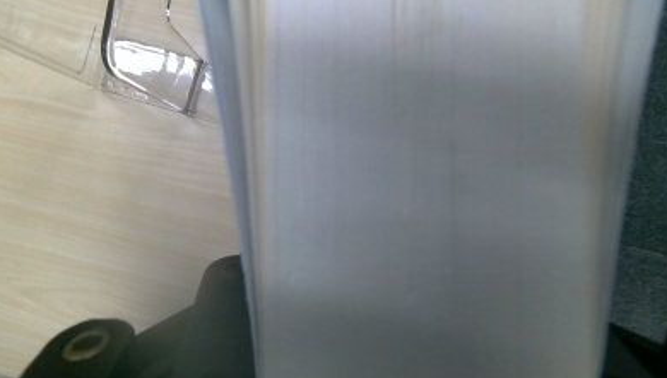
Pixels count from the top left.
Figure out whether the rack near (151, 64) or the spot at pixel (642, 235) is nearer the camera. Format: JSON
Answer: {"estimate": "rack near (151, 64)"}
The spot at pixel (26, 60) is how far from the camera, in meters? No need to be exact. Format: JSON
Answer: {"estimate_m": 0.30}
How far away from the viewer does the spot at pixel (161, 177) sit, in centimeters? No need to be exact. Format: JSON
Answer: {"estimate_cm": 30}
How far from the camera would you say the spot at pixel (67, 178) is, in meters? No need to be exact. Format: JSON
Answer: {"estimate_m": 0.30}
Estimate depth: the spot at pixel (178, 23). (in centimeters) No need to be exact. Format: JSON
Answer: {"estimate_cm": 30}
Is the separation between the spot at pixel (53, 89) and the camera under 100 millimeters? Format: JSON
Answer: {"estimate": false}
